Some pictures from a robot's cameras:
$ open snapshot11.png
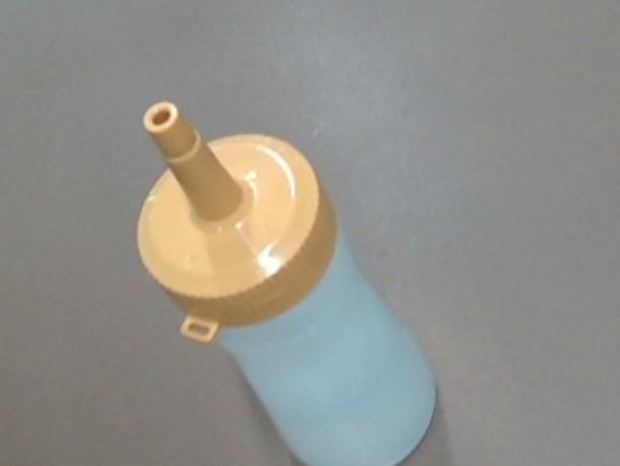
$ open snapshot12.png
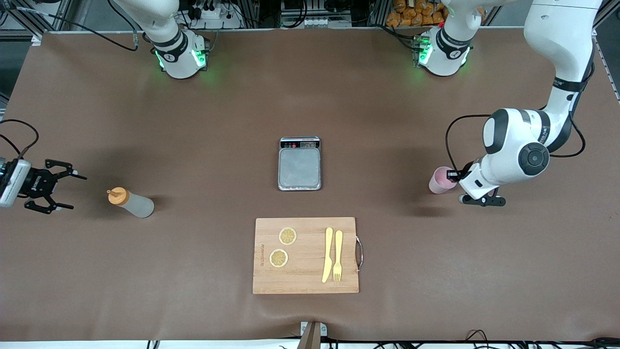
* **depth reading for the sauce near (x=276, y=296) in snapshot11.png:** 20.8 cm
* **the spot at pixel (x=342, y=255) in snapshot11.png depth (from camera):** 23.2 cm
